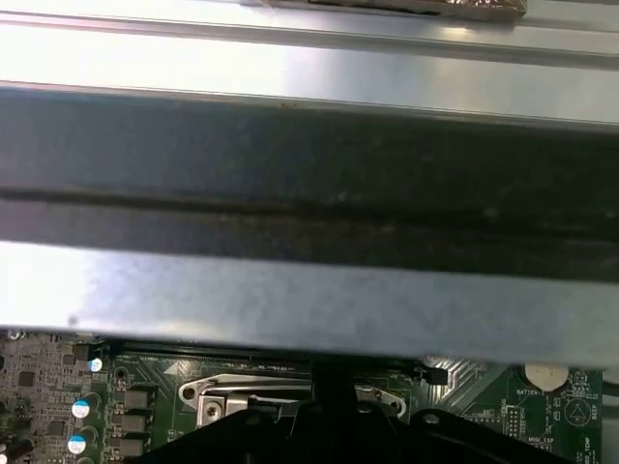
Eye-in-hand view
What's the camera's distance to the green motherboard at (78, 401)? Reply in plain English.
The green motherboard at (78, 401) appears at a camera distance of 165 mm.
